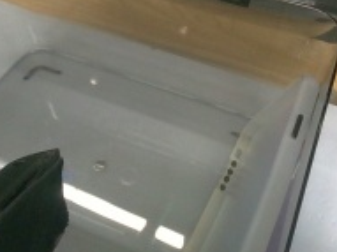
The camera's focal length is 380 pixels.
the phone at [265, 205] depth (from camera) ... 0.238 metres.
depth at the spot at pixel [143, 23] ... 0.281 metres.
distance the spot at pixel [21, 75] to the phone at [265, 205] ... 0.211 metres.
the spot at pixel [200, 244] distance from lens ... 0.225 metres.
